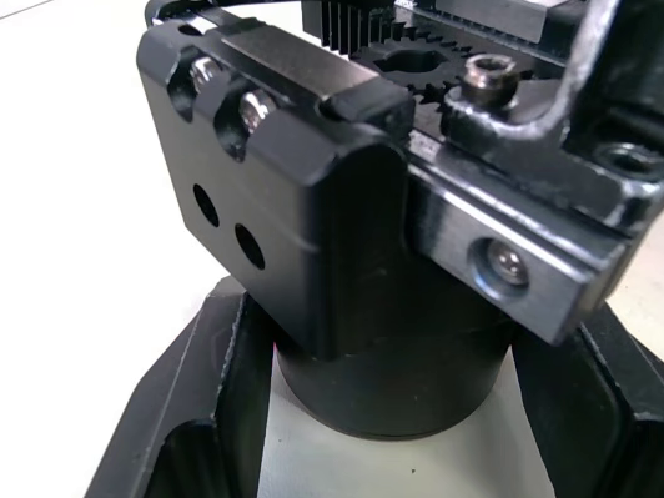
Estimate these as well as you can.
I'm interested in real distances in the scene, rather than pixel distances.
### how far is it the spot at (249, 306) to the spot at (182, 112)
0.029 metres

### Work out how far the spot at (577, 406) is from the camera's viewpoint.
0.066 metres

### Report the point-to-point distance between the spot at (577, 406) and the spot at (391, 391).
0.027 metres

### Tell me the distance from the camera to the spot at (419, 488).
0.086 metres

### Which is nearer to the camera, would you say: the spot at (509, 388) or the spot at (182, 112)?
The spot at (182, 112)

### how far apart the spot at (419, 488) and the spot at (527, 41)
0.075 metres

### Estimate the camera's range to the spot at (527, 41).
0.068 metres

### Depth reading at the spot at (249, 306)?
0.075 metres

